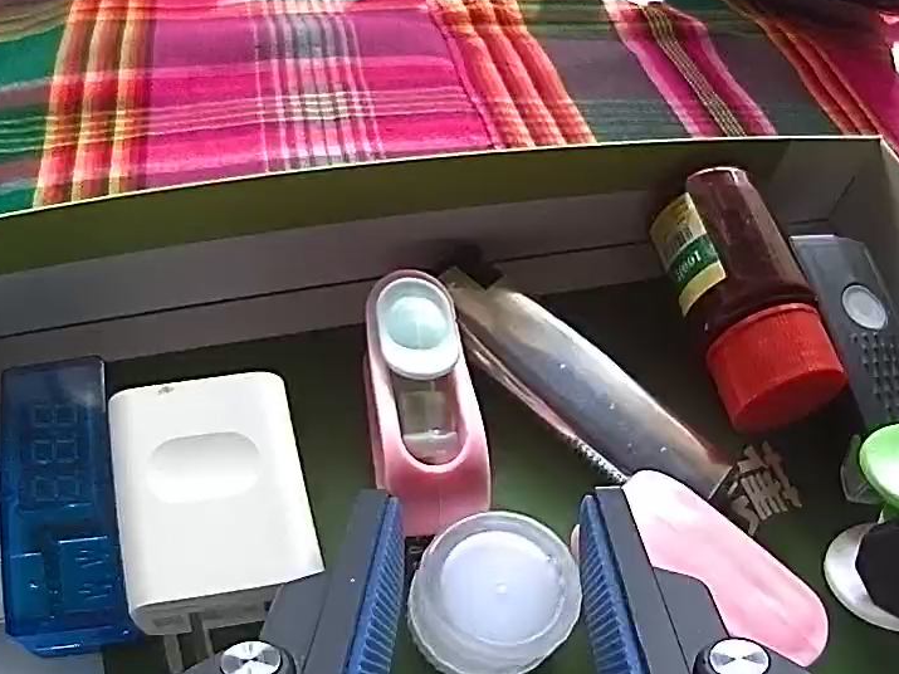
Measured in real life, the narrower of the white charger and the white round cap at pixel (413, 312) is the white round cap.
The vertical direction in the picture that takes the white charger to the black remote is up.
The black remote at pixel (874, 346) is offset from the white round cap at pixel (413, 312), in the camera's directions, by 10.2 cm to the right, 0.8 cm down and 1.8 cm forward.
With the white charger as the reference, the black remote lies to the right in the picture.
